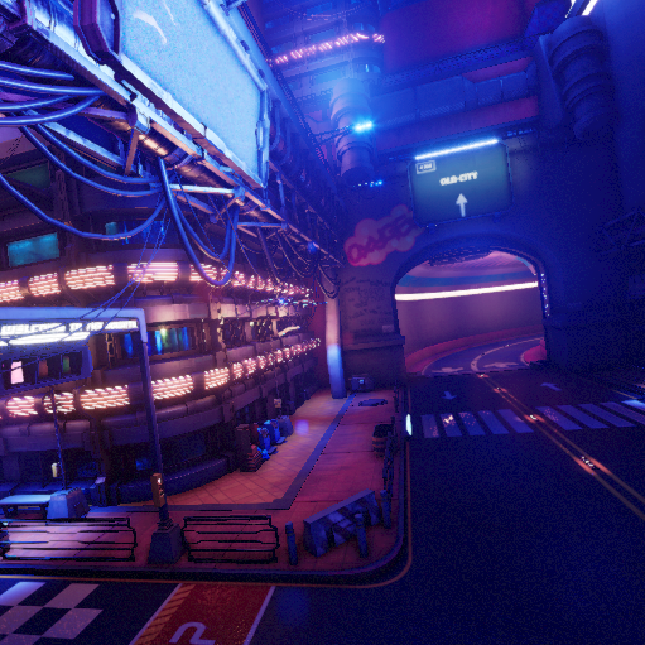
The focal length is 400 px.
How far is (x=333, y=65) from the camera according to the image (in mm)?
45064

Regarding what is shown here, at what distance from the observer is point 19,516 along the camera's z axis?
51.5 feet

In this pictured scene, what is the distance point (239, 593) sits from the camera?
32.3ft

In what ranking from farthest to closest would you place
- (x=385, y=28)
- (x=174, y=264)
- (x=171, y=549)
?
(x=385, y=28), (x=174, y=264), (x=171, y=549)

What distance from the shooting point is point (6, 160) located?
16727 mm

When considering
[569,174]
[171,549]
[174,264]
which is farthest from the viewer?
[569,174]

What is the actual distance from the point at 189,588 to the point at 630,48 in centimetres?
4126

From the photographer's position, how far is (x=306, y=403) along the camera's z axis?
105ft

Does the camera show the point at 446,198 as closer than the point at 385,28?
Yes

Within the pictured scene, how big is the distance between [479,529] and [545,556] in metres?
1.82

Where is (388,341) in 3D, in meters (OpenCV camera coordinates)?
(5.49, 1.61, 34.38)

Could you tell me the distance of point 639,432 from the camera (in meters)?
17.7

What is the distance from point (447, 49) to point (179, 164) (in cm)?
4469

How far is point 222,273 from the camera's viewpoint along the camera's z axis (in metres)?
19.0

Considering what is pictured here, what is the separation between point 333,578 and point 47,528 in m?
11.3

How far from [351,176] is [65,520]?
28.5 metres

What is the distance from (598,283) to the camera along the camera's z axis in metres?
31.9

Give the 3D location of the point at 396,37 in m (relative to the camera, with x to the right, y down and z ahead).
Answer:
(8.02, -31.06, 44.49)

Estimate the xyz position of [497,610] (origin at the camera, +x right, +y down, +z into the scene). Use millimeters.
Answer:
(3614, 5959, 8472)

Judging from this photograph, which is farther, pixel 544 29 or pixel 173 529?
pixel 544 29

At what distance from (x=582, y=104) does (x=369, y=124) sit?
18.5m

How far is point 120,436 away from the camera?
1581 centimetres

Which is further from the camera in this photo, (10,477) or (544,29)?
(544,29)
